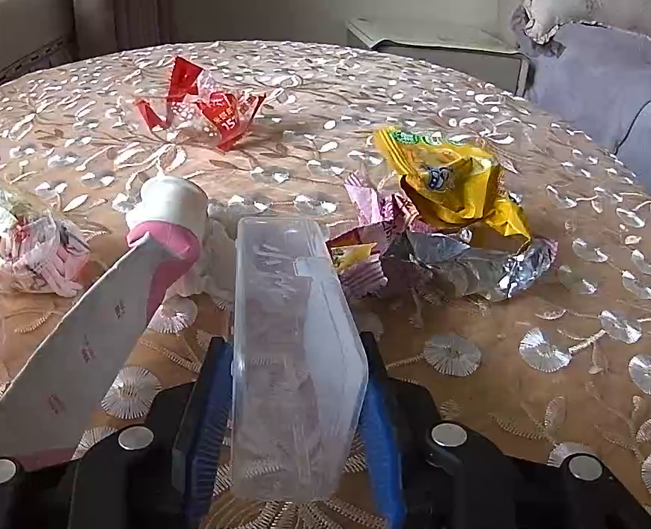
Estimate, in the real 3D scene, the distance from the spot at pixel (271, 495) to the spot at pixel (291, 161).
=> 23.4 centimetres
Estimate, in the real 3D scene, the distance from the spot at pixel (642, 248) to the spot at pixel (334, 288).
=> 23.1 centimetres
Estimate, in the real 3D scene, the distance from the spot at pixel (273, 323) to the spot at pixel (109, 396).
=> 8.3 centimetres
The spot at pixel (271, 495) and the spot at pixel (490, 254): how much farther off is the second one?
=> 7.9 centimetres
Along the camera's depth axis, how much farther is the spot at pixel (291, 161) than the spot at pixel (273, 323)?
=> 18.3 centimetres
What depth does the camera see the spot at pixel (642, 248) at?
=> 24.6 centimetres
Where along the depth axis is the spot at pixel (334, 288), counting from the camera?
=> 13.5 centimetres
